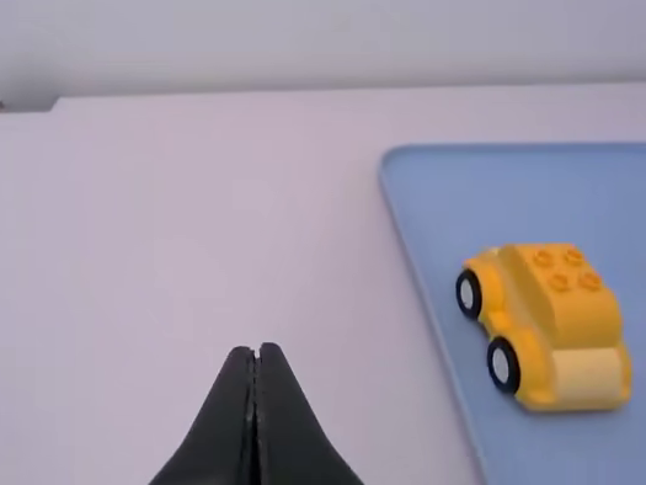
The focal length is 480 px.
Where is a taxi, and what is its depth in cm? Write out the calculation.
Pixel: (566, 307)
Edge pixels: (526, 244), (559, 410)
Span in the image = √((559 - 526)² + (410 - 244)²) = 169 px
Actual span ≈ 8.5 cm
Depth = focal length · actual span / span in the image = 480 · 8.5 / 169 = 24.1 cm
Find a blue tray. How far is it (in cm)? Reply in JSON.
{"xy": [406, 171], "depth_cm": 41.6}
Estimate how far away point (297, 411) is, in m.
0.07
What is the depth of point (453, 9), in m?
0.52
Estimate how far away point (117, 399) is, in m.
0.26
